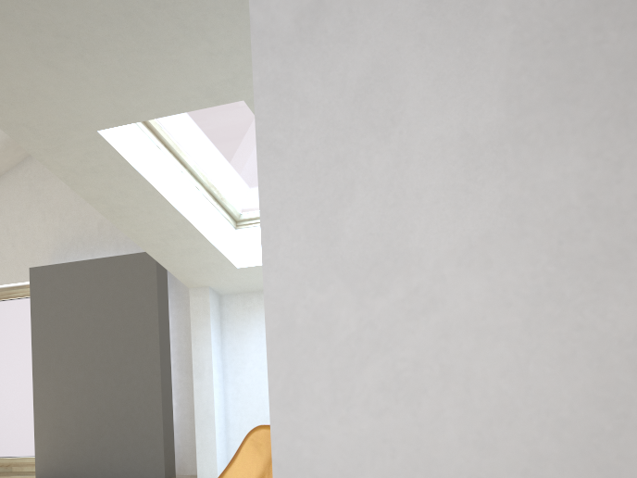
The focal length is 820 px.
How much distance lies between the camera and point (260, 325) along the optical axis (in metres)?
7.01

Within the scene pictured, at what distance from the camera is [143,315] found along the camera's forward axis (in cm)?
815

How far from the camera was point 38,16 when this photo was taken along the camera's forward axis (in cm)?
447

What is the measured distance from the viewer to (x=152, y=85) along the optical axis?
4859mm

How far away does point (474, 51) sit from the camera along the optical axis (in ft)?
2.31

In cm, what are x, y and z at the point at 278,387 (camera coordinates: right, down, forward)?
(-4, 13, 73)

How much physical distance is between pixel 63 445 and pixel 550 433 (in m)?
8.43

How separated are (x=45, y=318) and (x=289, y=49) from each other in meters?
8.42

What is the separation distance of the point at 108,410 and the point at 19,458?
1792mm

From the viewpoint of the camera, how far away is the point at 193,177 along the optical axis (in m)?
6.27

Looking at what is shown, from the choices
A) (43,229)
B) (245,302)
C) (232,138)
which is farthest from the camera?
(43,229)

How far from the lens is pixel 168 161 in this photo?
601 cm

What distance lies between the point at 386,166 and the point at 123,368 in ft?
25.7

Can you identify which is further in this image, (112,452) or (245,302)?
(112,452)

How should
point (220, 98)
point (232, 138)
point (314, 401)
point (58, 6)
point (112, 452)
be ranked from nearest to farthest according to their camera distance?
point (314, 401) → point (58, 6) → point (220, 98) → point (232, 138) → point (112, 452)

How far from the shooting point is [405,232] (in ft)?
2.31

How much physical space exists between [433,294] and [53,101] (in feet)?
15.7

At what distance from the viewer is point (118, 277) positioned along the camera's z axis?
8335 millimetres

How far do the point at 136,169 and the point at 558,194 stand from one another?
5.18 metres

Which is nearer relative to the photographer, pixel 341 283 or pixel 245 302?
pixel 341 283

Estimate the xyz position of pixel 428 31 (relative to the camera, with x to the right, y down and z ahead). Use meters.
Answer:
(0.09, -0.18, 0.72)

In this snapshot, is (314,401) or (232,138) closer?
(314,401)

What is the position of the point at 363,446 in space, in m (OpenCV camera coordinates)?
(0.04, 0.18, 0.69)
